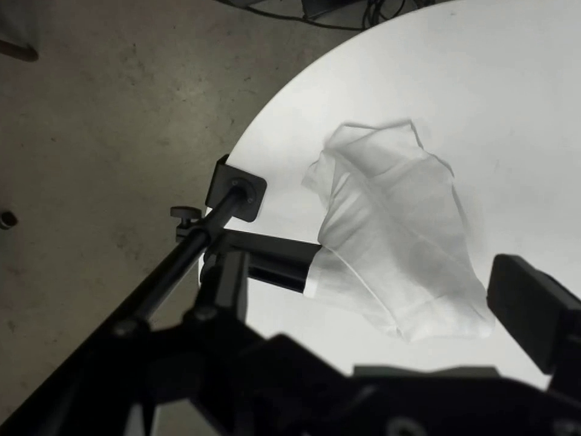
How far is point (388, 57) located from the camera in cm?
61.5

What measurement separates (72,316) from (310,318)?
1513mm

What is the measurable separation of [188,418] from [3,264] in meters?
1.049

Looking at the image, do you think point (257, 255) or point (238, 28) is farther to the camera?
point (238, 28)

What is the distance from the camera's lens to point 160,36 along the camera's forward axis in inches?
55.45

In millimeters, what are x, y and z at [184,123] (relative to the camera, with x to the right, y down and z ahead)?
(-357, -318, 1496)

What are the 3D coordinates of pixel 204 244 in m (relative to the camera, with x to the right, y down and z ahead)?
(-0.098, 0.030, 0.503)

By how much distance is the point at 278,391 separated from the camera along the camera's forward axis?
0.281 ft

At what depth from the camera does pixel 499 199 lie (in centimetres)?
64.9

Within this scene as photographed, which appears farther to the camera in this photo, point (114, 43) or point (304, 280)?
point (114, 43)

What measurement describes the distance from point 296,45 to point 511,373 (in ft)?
3.421

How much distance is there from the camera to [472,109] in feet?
2.019

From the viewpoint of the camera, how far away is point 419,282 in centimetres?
44.6

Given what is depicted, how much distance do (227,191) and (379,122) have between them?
259 mm

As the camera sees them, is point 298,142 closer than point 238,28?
Yes

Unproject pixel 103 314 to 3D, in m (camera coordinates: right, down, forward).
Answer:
(-0.797, 0.412, 1.879)

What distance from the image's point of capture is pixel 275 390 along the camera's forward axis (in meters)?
0.086

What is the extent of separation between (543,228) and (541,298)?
597 mm

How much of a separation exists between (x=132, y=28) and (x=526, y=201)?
1.283 meters

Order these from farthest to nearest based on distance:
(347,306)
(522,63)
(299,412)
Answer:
(522,63) > (347,306) > (299,412)

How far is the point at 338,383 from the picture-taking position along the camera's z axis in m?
0.087

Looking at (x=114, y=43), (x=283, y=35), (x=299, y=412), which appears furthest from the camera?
(x=114, y=43)

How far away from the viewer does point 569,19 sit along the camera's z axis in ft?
1.853
